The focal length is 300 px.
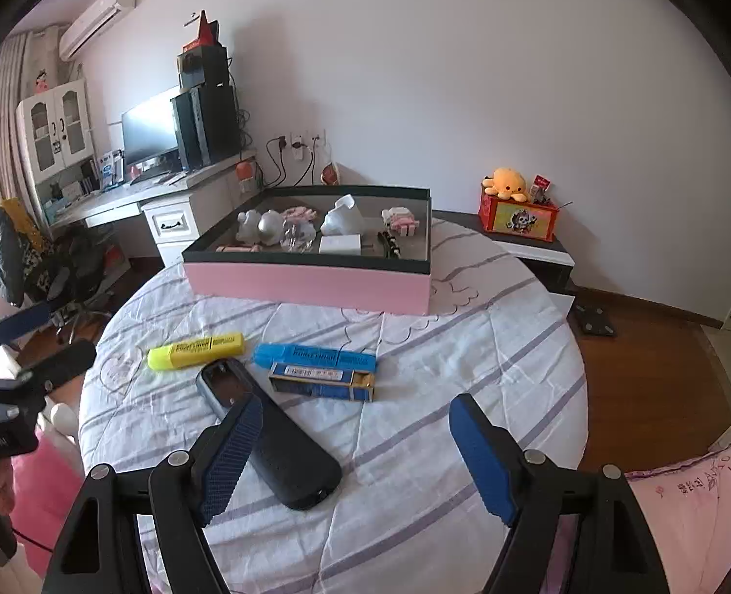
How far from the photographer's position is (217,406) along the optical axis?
7.56 inches

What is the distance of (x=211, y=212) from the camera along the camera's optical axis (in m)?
1.073

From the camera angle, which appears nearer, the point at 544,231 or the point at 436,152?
the point at 544,231

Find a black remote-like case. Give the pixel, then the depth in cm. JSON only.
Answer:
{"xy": [268, 437], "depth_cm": 17.5}

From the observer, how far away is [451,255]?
0.372 metres

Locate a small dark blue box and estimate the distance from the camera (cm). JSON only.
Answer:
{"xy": [322, 380], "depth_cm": 20.9}

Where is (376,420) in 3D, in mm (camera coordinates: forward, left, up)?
(197, -8, -86)

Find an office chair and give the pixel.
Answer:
(25, 264)

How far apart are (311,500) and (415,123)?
1.363 meters

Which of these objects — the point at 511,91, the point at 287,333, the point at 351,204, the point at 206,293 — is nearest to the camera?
the point at 287,333

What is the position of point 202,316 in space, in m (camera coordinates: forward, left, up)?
(0.293, 0.177, -0.019)

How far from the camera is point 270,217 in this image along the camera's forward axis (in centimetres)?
39.1

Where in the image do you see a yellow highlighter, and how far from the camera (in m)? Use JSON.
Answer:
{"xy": [196, 351], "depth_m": 0.237}

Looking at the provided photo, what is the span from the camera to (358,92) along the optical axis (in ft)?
3.618

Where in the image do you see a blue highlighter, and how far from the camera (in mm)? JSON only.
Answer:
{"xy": [316, 355], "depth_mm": 234}

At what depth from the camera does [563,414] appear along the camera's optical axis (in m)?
0.185

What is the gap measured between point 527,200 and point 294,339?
1193 millimetres

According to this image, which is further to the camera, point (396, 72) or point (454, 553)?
point (396, 72)

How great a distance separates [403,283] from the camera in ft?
0.889

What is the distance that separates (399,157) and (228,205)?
2.580 feet

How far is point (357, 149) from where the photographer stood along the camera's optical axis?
1.268 meters

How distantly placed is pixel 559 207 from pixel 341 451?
60.18 inches
